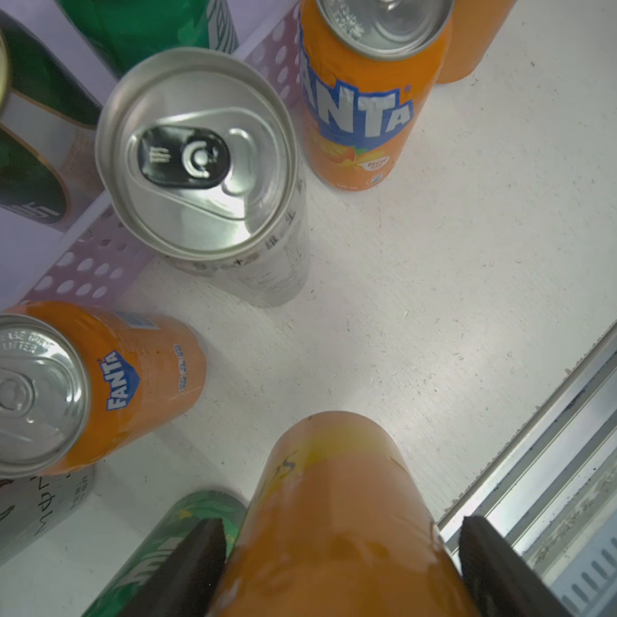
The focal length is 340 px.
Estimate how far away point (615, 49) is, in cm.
25.7
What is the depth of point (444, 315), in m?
0.249
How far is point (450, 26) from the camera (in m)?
0.134
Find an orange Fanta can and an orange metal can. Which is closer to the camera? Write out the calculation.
Orange Fanta can: pixel (374, 46), depth ≈ 13.0 cm
Orange metal can: pixel (339, 549), depth ≈ 6.7 cm
Comparison: 6.7 < 13.0
Closer: orange metal can
